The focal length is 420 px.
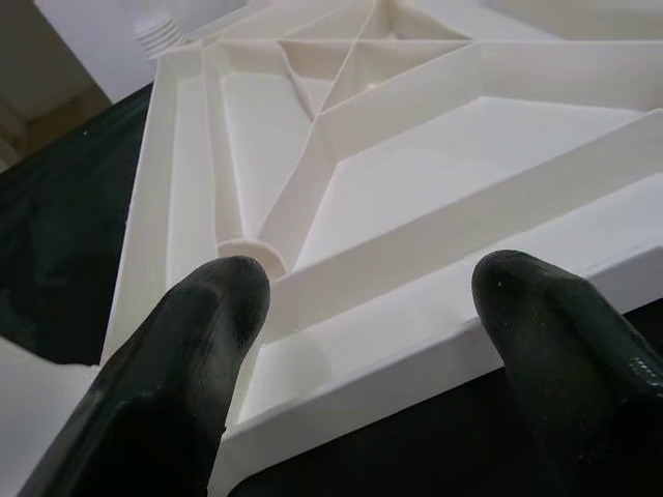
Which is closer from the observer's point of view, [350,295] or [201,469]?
[201,469]

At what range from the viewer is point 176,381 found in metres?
0.060

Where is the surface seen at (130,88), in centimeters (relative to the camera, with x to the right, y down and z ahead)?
(-22.2, -17.1, 45.5)

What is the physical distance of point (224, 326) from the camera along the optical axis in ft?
0.246

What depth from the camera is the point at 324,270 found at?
0.140 meters

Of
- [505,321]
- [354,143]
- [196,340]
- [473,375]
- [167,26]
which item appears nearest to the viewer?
[196,340]

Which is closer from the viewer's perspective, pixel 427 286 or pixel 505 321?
pixel 505 321

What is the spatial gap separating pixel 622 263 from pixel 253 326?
0.306ft

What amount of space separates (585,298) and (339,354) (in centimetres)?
8.3

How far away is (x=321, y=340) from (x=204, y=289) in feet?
0.246

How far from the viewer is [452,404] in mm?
123

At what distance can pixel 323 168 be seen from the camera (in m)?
0.200

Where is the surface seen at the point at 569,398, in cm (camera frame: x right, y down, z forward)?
(3.8, 2.4, 6.7)

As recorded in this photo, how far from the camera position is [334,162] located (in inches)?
8.22

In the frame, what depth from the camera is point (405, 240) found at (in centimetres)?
14.0

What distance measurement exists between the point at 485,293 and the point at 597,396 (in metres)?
0.036

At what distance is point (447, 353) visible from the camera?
0.348ft

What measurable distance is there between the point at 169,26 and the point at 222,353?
0.452 meters

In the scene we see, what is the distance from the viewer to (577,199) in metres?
0.141

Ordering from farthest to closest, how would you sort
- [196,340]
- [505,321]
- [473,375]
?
[473,375], [505,321], [196,340]

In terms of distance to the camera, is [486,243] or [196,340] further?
[486,243]

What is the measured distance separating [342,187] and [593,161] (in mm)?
101

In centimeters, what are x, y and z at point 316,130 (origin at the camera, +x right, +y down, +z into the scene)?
(-0.9, -5.4, 19.9)
